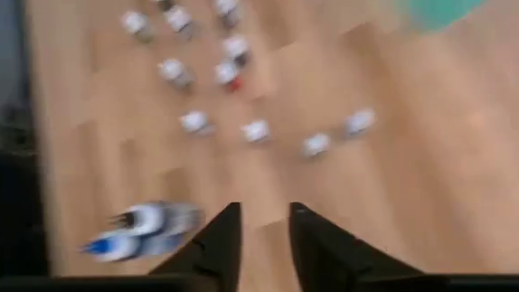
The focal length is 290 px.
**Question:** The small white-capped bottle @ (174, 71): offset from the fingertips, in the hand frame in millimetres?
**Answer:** 87 millimeters left, 36 millimeters up and 270 millimeters forward, relative to the hand.

